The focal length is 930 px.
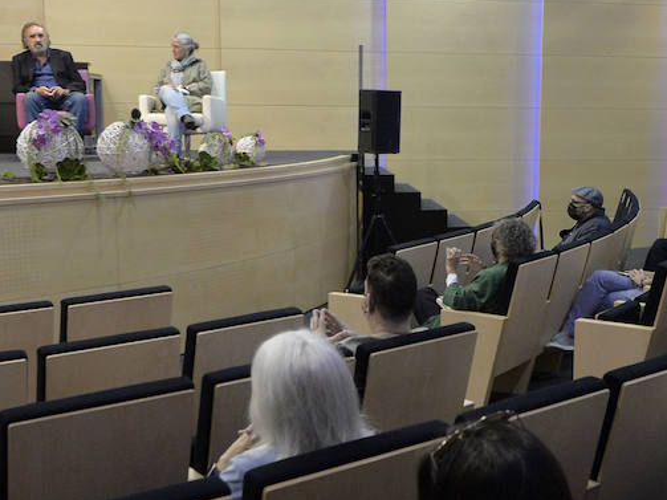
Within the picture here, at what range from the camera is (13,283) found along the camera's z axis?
17.0 feet

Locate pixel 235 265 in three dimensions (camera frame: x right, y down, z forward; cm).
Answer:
(-63, 10, 621)

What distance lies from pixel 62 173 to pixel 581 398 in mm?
3995

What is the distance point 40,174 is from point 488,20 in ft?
19.5

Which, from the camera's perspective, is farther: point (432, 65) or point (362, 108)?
point (432, 65)

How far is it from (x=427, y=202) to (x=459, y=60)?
61.3 inches

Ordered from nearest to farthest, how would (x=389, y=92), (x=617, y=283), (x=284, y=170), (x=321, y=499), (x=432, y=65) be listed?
1. (x=321, y=499)
2. (x=617, y=283)
3. (x=284, y=170)
4. (x=389, y=92)
5. (x=432, y=65)

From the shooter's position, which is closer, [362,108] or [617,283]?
[617,283]

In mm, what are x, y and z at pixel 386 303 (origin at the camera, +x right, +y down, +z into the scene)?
(189, 180, 3178)

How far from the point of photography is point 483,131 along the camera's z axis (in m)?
9.99

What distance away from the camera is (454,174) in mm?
9961

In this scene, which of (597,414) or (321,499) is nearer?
(321,499)

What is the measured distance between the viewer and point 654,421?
7.74ft

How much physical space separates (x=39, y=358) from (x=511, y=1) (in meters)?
8.06

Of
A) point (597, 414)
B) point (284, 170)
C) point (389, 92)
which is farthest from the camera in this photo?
point (389, 92)

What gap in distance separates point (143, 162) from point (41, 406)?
3711mm

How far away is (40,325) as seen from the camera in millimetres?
3793

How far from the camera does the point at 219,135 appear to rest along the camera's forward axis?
21.2ft

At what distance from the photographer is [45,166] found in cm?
538

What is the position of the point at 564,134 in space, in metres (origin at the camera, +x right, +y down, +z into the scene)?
(2.60, -1.29, 10.21)

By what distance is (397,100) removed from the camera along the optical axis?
25.7 ft

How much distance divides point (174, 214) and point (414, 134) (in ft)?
15.0

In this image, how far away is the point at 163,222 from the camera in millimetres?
5703
